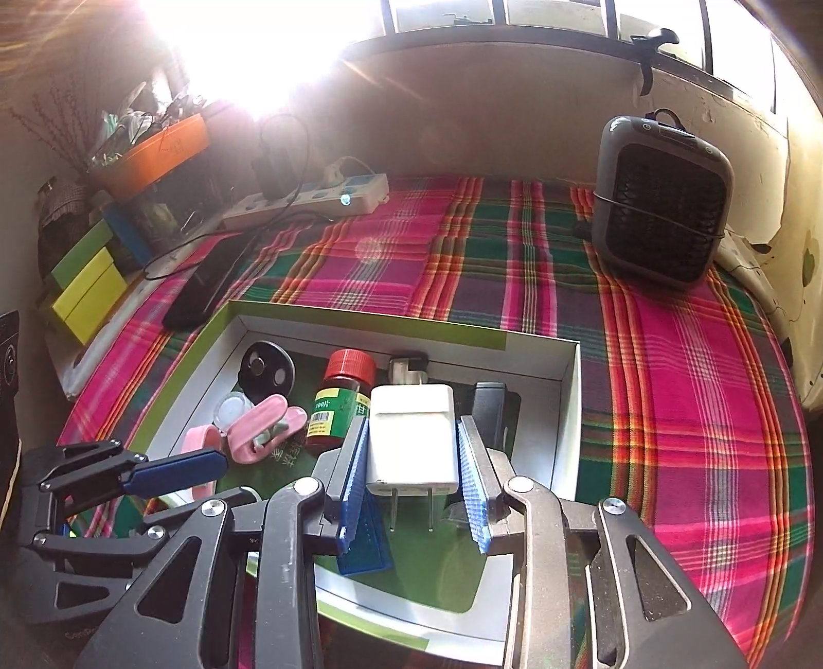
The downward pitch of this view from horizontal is 47°.
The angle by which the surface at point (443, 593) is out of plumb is 88°.
